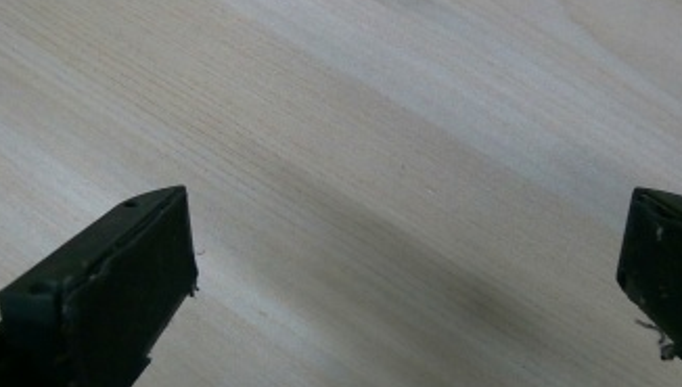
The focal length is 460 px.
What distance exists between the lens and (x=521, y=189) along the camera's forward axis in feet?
0.435

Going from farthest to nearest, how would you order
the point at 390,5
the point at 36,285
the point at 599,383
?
1. the point at 390,5
2. the point at 599,383
3. the point at 36,285

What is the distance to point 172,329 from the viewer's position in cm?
13.8

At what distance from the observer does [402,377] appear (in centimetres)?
13.0

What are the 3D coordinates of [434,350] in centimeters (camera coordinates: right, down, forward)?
(2.7, 4.4, 13.0)

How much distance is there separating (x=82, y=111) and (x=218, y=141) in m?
0.047

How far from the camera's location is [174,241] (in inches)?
3.35

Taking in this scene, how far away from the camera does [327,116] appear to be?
0.465 ft

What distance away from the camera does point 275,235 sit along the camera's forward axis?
0.139 meters

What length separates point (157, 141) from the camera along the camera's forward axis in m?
0.147

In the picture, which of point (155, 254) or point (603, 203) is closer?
point (155, 254)

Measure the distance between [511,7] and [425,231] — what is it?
3.03 inches

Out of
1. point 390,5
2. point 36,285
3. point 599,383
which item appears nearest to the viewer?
point 36,285

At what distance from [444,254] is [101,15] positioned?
0.451 feet

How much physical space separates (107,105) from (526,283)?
141 millimetres

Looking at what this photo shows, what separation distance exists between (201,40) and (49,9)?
56 millimetres

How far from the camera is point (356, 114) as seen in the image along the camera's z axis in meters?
0.141

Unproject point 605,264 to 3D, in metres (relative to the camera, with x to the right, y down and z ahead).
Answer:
(0.076, 0.020, 0.128)

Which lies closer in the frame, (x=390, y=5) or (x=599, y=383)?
(x=599, y=383)

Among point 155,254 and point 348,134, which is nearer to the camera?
point 155,254

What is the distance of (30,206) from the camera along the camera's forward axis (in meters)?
0.148

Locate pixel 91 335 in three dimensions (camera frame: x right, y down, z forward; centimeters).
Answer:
(-3.3, 1.9, 6.3)

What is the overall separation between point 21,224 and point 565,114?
0.566 ft
